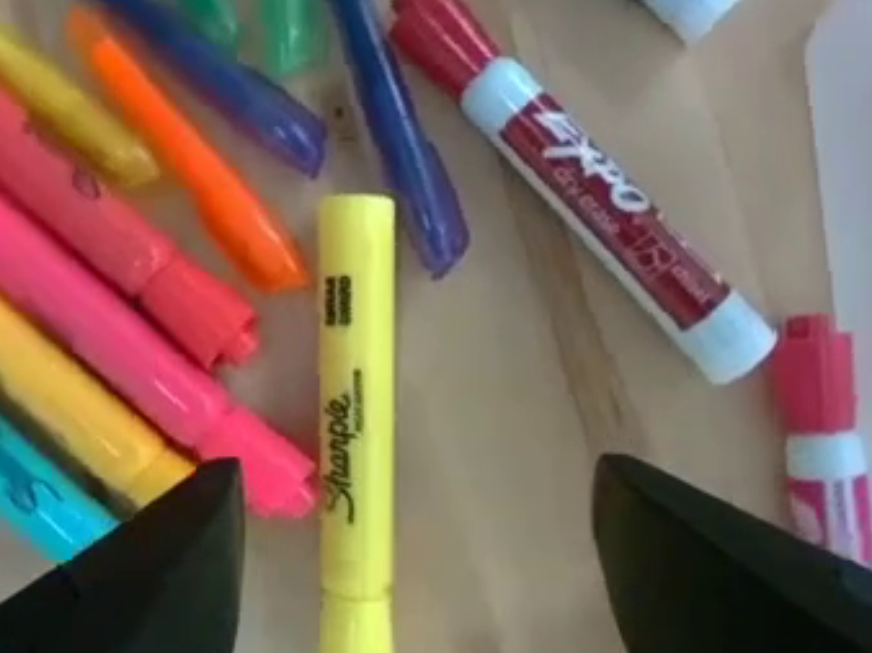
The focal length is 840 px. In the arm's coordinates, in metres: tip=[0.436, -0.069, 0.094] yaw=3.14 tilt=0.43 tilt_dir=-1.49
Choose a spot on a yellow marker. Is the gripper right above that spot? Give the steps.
Yellow marker: at (354, 447)
Where the gripper would land: (413, 462)
Offset right in the image ≈ -0.013 m
Offset up in the image ≈ 0.004 m
Image right, in the arm's axes = (cos(yaw), sin(yaw)) = (cos(3.14), sin(3.14)) = (-1.000, 0.002)
Image up, in the arm's axes = (-sin(yaw), cos(yaw)) = (-0.002, -1.000)
Move = offset right · image right + offset up · image up = -0.013 · (-1.000, 0.002) + 0.004 · (-0.002, -1.000) = (0.013, -0.004) m
New position = tip + move = (0.436, -0.069) + (0.013, -0.004) = (0.449, -0.073) m
Length of the move = √(0.013² + (-0.004)²) = 0.014 m
Lined up (within 0.02 m)? 0.014 < 0.02, so yes
